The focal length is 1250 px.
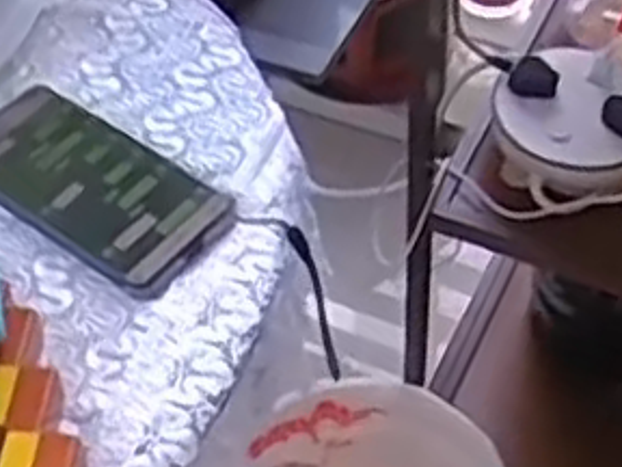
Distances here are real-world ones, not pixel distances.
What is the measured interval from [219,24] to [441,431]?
1.348 ft

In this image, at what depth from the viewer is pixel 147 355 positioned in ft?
1.899

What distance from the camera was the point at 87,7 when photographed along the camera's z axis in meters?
0.723

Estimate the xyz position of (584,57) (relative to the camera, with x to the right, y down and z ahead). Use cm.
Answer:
(18.7, -12.1, 85.6)

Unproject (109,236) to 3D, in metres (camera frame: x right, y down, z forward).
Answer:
(-0.100, 0.001, 0.619)

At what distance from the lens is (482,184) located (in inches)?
33.64

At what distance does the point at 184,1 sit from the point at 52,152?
132mm

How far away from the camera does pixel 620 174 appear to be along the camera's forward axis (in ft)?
2.686

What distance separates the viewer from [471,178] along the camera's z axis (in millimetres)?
856

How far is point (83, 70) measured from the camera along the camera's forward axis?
2.293 ft

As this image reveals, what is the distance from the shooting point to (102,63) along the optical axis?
0.699m

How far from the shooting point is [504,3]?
48.99 inches

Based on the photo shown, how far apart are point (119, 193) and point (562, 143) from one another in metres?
0.333

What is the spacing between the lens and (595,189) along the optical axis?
0.823 m

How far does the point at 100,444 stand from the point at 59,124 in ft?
0.628

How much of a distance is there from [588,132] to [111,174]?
34.6 centimetres

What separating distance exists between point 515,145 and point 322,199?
11.80 inches

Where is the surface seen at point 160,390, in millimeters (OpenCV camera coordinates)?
(-68, 70, 567)
